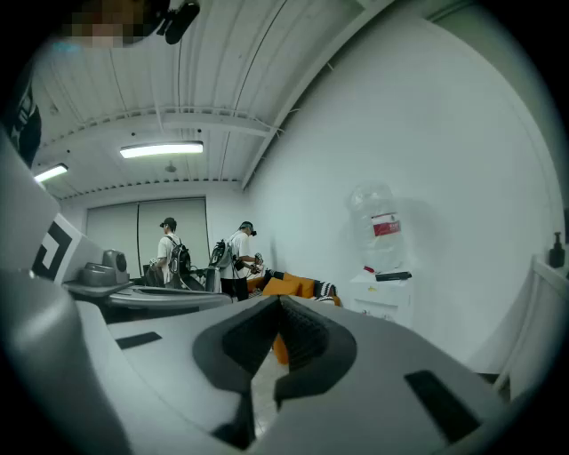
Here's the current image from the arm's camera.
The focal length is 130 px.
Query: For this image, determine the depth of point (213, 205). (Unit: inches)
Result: Depth: 112.2 in.
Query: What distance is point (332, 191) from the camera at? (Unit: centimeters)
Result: Estimated at 112.7 cm.
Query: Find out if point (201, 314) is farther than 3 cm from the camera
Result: Yes.
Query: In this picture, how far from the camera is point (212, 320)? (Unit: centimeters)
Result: Estimated at 6.1 cm.
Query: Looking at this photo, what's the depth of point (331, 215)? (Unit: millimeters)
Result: I'd say 1174 mm.
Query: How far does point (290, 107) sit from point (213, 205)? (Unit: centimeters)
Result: About 247.8 cm apart.
